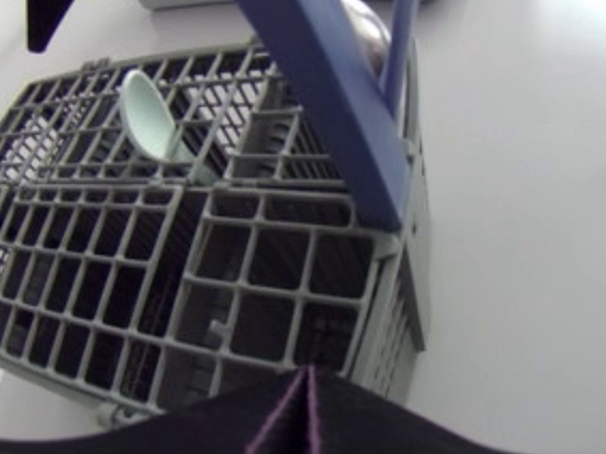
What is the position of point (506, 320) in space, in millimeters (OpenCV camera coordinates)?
(99, 45, 219)

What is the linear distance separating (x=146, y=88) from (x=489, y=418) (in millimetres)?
210

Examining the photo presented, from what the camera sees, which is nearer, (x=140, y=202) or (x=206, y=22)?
(x=140, y=202)

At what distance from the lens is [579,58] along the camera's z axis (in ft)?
0.954

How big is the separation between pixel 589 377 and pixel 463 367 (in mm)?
63

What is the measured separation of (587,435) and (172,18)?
50.1 centimetres

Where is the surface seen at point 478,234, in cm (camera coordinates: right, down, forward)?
(9.3, 0.3, 24.7)

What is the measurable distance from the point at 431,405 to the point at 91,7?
627 mm

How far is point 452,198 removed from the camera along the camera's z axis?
0.862ft

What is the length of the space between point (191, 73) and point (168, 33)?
28.9cm

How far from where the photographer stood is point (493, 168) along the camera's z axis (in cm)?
26.5

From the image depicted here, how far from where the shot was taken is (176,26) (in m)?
0.451

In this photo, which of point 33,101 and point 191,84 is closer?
point 191,84

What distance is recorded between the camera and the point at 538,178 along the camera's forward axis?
0.830 ft

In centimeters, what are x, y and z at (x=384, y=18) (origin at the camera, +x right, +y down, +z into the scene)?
(6.3, -16.8, 36.1)

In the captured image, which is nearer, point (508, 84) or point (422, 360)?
point (422, 360)

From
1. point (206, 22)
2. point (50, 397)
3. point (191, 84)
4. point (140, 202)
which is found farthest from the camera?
point (206, 22)

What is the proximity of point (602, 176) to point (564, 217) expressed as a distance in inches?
1.57

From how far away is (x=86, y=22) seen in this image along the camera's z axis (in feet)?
1.774

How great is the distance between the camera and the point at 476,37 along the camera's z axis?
32.5cm

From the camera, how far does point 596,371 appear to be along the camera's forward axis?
19.2cm

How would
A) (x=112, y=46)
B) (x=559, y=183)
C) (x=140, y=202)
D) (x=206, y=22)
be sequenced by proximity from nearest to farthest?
(x=140, y=202)
(x=559, y=183)
(x=206, y=22)
(x=112, y=46)

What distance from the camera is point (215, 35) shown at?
0.419 m
